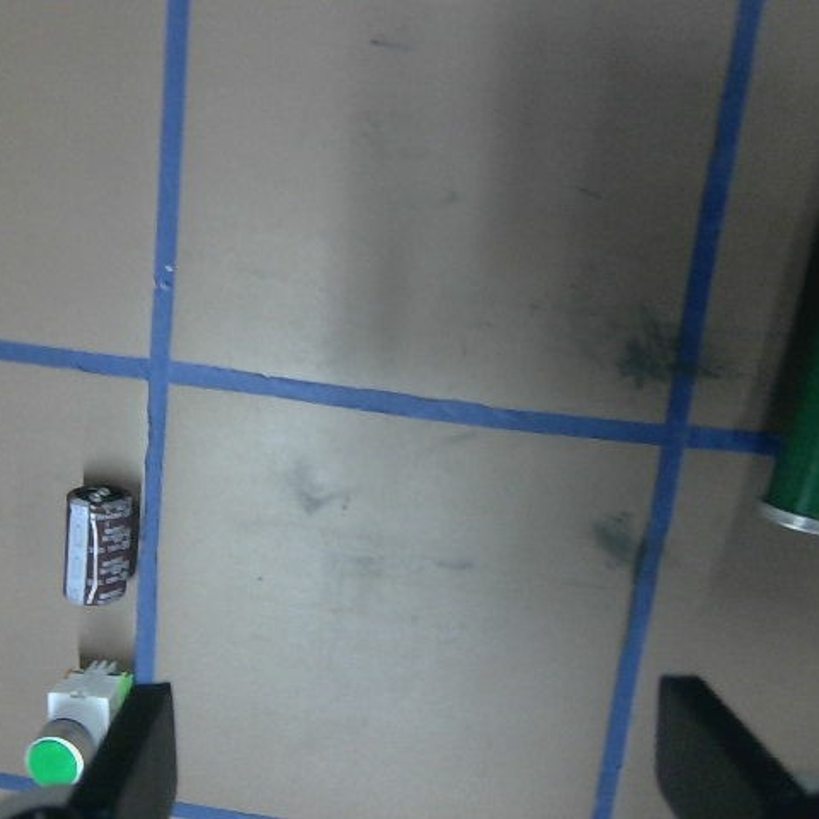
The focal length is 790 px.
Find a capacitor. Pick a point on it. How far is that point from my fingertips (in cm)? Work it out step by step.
Where the fingertips would meet: pixel (408, 695), depth ≈ 16.0 cm
Capacitor: pixel (98, 511), depth ≈ 37.1 cm
Forward = object depth − fingertip depth = 37.1 − 16.0 = 21.1 cm
Right of the fingertips ≈ -13.0 cm
Down from the fingertips ≈ -1.0 cm
Distance = √(forward² + right² + down²) = √(21.1² + (-13.0)² + (-1.0)²) = 24.8 cm
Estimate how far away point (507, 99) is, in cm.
34.0
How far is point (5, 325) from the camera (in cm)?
38.0
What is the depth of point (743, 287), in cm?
34.4
